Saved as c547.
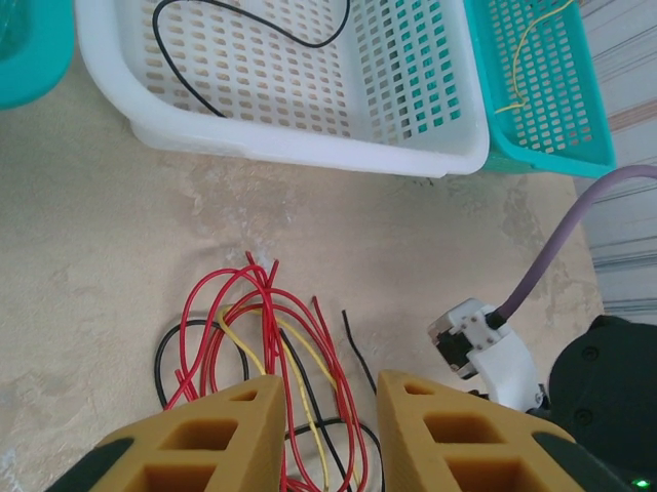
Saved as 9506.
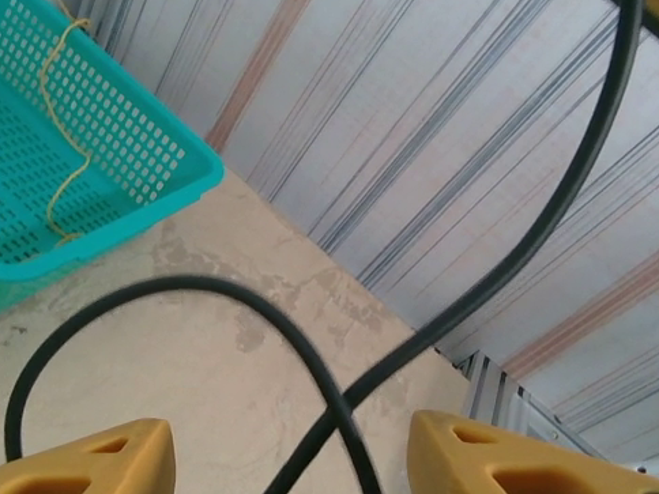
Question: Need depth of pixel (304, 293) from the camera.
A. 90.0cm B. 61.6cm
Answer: B

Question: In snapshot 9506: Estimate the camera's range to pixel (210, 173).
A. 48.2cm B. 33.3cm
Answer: A

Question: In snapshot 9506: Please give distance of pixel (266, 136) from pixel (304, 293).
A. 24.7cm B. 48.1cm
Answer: A

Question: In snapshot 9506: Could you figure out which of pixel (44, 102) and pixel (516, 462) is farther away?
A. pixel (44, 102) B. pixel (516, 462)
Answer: A

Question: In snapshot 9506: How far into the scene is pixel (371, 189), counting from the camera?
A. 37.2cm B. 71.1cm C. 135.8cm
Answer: B

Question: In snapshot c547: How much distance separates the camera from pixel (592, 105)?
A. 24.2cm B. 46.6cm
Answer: B

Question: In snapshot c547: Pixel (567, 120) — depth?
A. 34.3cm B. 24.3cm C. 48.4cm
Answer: C

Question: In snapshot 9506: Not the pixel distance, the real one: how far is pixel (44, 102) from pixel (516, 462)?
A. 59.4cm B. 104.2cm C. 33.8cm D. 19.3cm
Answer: A

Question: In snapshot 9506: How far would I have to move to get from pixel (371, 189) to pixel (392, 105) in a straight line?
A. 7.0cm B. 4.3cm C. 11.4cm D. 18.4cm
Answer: C

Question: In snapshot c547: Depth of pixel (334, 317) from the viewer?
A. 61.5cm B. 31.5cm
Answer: B

